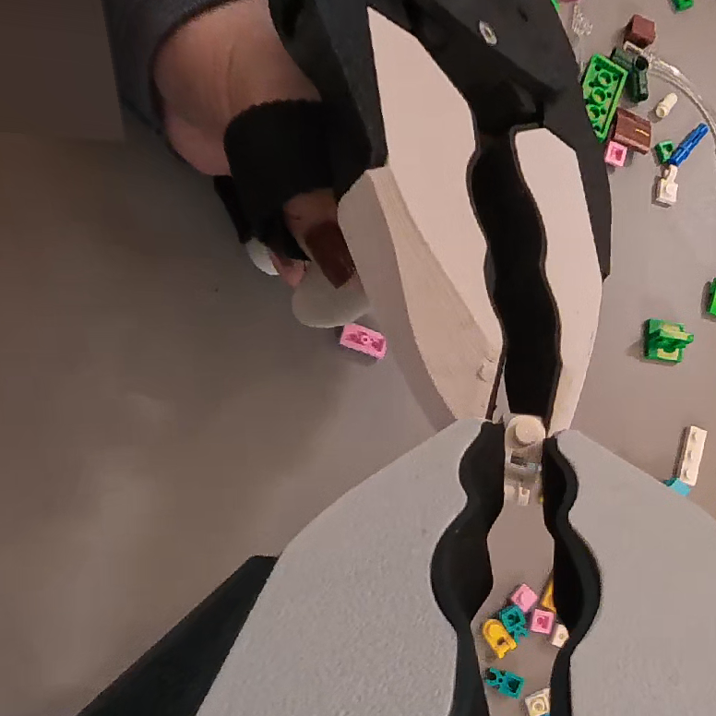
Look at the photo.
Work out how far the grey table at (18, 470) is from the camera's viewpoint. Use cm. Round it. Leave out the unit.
25
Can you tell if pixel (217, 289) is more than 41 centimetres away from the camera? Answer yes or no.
No.
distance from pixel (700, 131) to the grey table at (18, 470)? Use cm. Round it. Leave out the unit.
29
